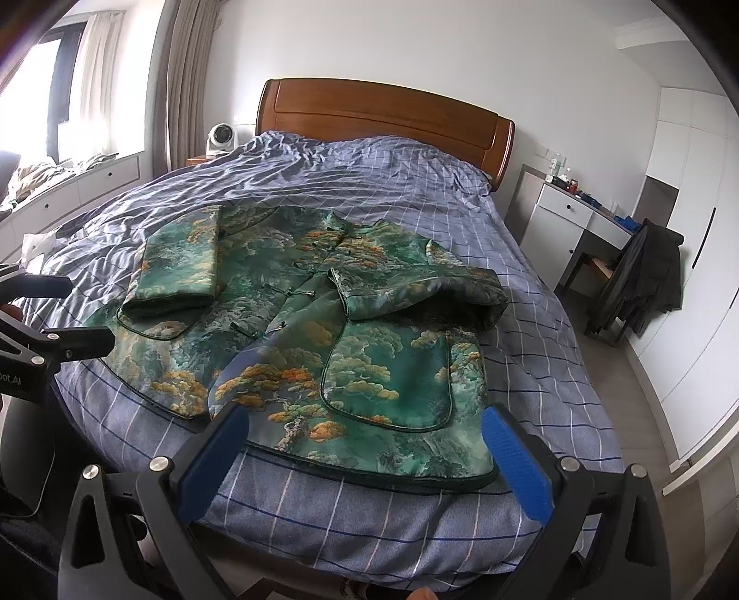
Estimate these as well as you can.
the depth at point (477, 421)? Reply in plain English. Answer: Point (477, 421) lies at roughly 0.9 ft from the camera.
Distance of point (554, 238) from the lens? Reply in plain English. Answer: From the lens, point (554, 238) is about 4.8 ft away.
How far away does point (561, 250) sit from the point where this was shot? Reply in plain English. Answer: The camera sees point (561, 250) at a depth of 4.9 ft.
